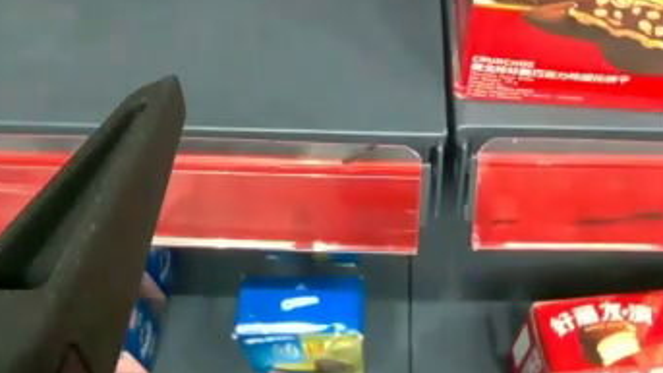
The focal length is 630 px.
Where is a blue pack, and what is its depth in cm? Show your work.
Location: (300, 312)
Endpoints: (234, 328), (362, 328)
Size in pixels = 362 − 234 = 128 px
Actual size ≈ 9.6 cm
Distance from the camera = focal length × actual size / size in pixels = 630 × 9.6 / 128 = 47.2 cm
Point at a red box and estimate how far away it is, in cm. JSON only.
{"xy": [623, 348], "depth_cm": 47.4}
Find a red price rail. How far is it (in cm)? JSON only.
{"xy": [571, 194], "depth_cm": 22.9}
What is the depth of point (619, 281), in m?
0.61
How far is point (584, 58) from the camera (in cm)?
21.2
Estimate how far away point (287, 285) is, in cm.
48.7
